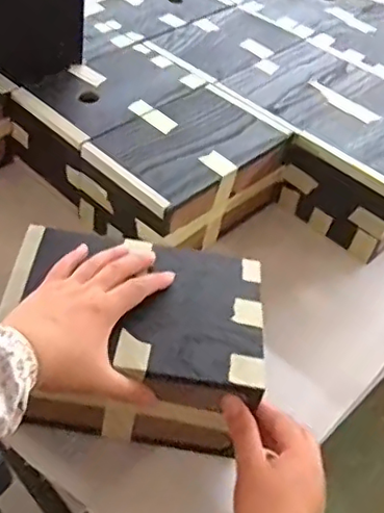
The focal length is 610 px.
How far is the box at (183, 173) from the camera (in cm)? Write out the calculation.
Opposite edges: (111, 215), (277, 128)
Real span ≈ 21.9 cm
Apparent span = √((277 − 111)² + (215 − 128)²) = 187 px
Depth = focal length × real span ÷ apparent span = 610 × 21.9 ÷ 187 = 71.4 cm
